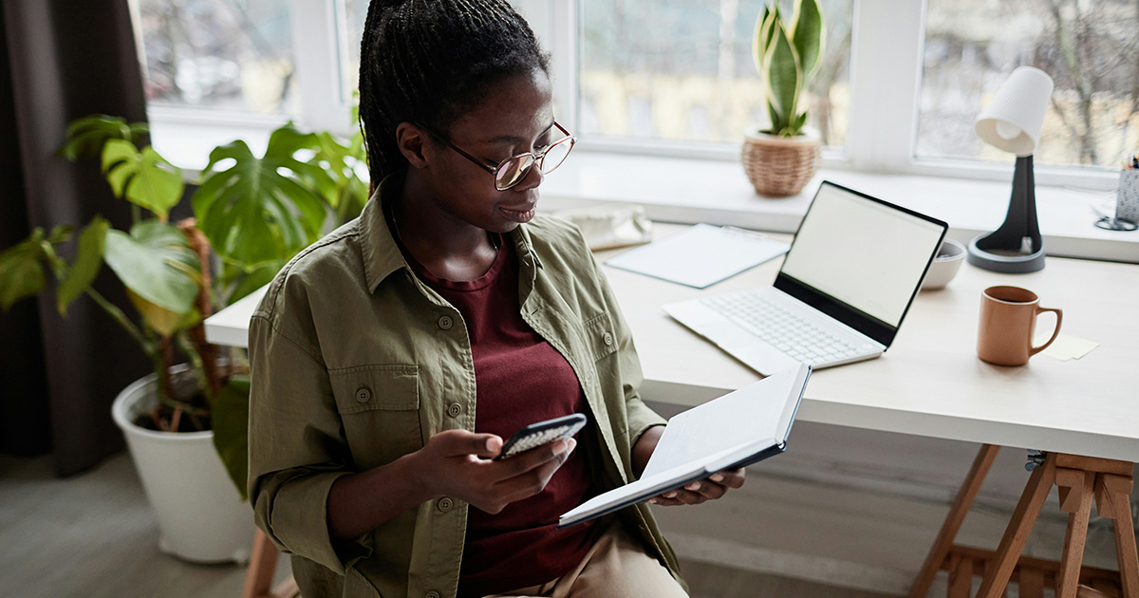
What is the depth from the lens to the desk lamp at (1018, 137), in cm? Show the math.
Edges: (1021, 66), (1009, 273)
Actual size across the line of sight ≈ 36.3 cm
Size in pixels = √((1021 - 1009)² + (273 - 66)²) = 207 px
Focal length ≈ 950 px
Distance from the camera = focal length · actual size / size in pixels = 950 · 36.3 / 207 = 166.6 cm
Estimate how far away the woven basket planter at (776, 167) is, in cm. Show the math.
Edges: (741, 162), (821, 162)
Actual size across the line of sight ≈ 16.4 cm
Size in pixels = 821 - 741 = 80 px
Distance from the camera = focal length · actual size / size in pixels = 950 · 16.4 / 80 = 194.7 cm
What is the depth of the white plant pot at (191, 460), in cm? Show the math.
Edges: (149, 374), (218, 562)
Actual size across the line of sight ≈ 40.5 cm
Size in pixels = √((218 - 149)² + (562 - 374)²) = 200 px
Distance from the camera = focal length · actual size / size in pixels = 950 · 40.5 / 200 = 192.4 cm
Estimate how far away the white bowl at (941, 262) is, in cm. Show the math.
Edges: (955, 241), (930, 290)
Actual size across the line of sight ≈ 9.1 cm
Size in pixels = √((955 - 930)² + (290 - 241)²) = 55 px
Distance from the camera = focal length · actual size / size in pixels = 950 · 9.1 / 55 = 157.2 cm
